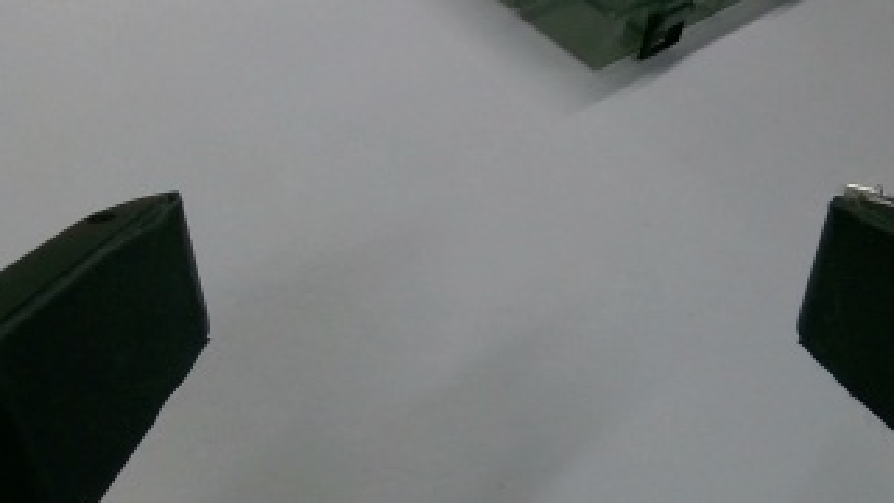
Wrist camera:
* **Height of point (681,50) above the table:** 0 cm.
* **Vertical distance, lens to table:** 18 cm.
